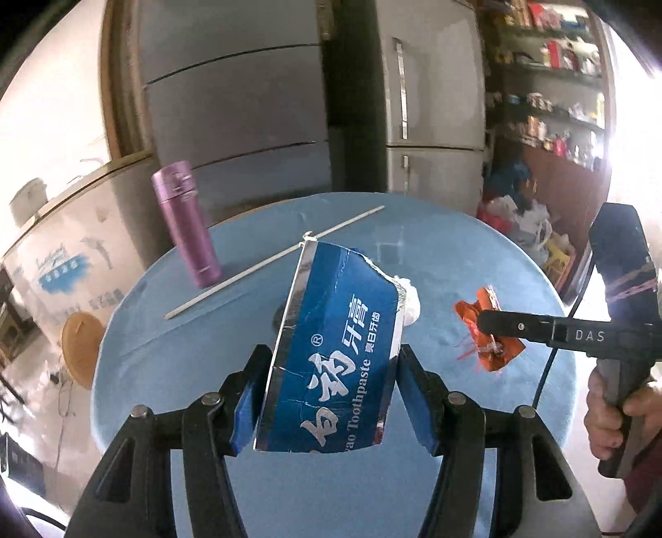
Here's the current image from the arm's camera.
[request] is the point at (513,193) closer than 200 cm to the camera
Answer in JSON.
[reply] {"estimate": true}
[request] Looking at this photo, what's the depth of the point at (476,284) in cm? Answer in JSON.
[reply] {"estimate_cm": 38}
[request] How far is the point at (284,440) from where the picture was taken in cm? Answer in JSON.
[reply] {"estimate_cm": 8}
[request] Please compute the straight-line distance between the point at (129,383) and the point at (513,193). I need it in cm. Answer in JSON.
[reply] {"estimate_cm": 190}
